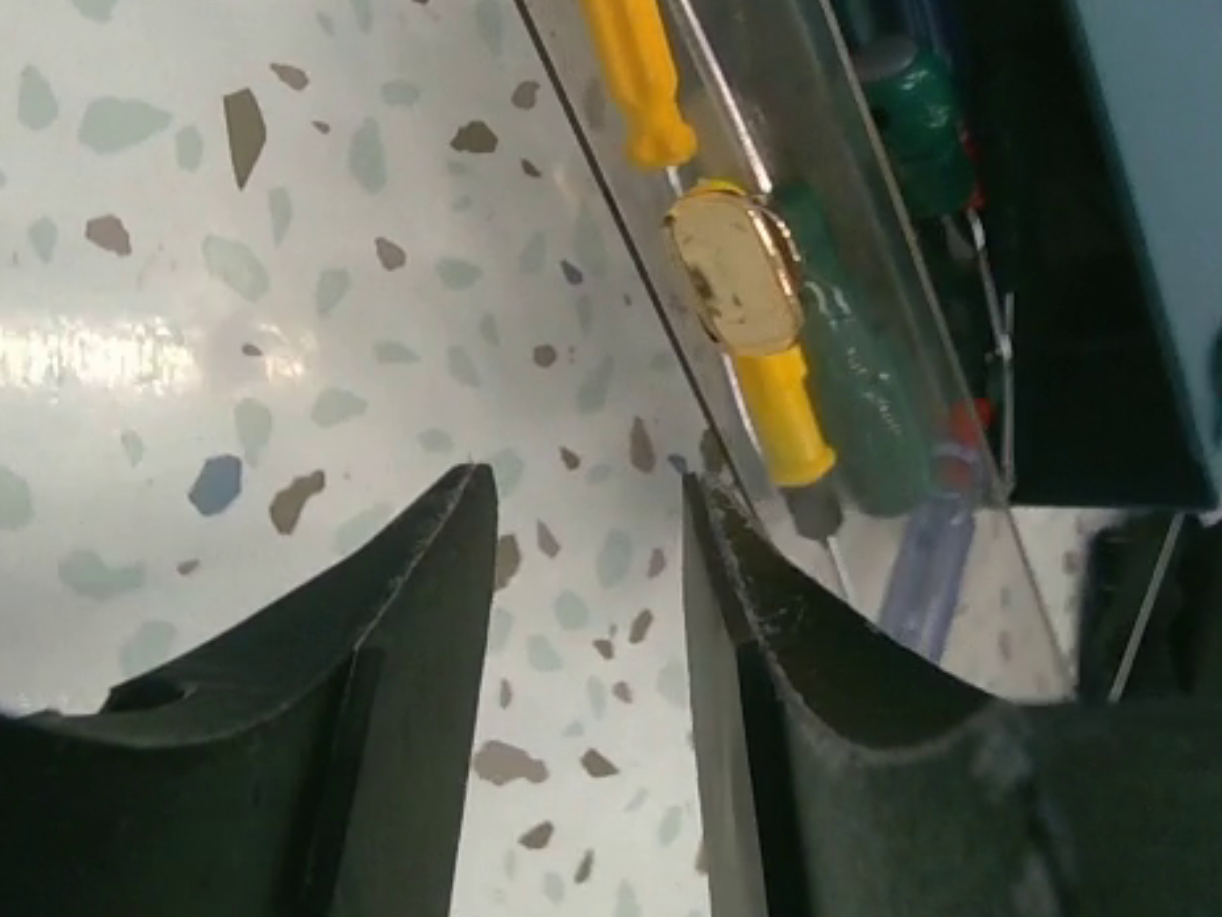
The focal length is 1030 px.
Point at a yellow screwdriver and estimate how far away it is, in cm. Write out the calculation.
Location: (622, 11)
Endpoints: (591, 31), (660, 11)
Size in the image = sqrt((660 - 591)^2 + (31 - 11)^2) = 72 px
Real size ≈ 1.7 cm
Distance = focal length * real size / size in the image = 1030 * 1.7 / 72 = 24.3 cm
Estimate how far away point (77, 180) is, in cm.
23.7
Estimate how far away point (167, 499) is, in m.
0.24
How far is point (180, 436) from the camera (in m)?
0.25
